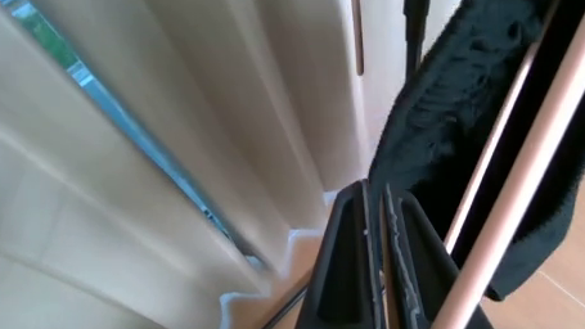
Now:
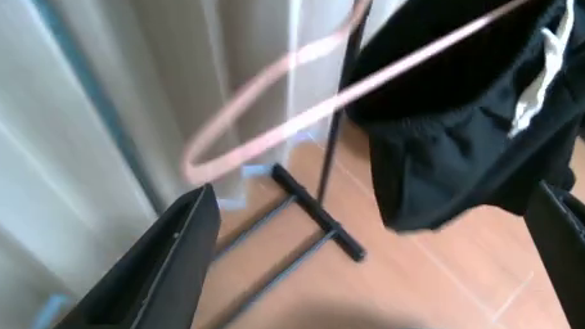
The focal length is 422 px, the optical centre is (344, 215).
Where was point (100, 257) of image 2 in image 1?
[203, 299]
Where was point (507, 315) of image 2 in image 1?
out of view
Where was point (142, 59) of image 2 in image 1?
[210, 120]
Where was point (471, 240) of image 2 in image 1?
[579, 244]
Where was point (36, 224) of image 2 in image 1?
[141, 282]
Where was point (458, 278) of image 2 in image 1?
[568, 288]
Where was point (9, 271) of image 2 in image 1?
[128, 322]
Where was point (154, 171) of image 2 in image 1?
[237, 219]
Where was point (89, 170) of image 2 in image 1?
[179, 228]
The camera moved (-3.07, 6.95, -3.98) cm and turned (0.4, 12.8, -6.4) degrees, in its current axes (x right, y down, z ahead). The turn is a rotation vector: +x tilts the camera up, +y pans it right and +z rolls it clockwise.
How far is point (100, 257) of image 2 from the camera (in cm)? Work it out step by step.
In image 1: (203, 299)
Lens distortion: small
Without the rotation = (203, 299) rotated by (-0.4, -12.8, 6.4) degrees = (77, 288)
Parallax in y = 288 - 257 = 31 px
Pixels from centre = 288 - 215 = 73 px
Depth = (focal length · move down - pixels from centre · move ahead) / parallax = (422 · 6.95 - 73 · (-3.98)) / 31 = (2932.9 - (-290.54)) / 31 = 3223.44 / 31 = 104.0 cm
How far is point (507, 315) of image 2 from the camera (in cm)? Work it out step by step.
In image 1: out of view, so can't triangulate
Estimated depth ≈ 128.2 cm
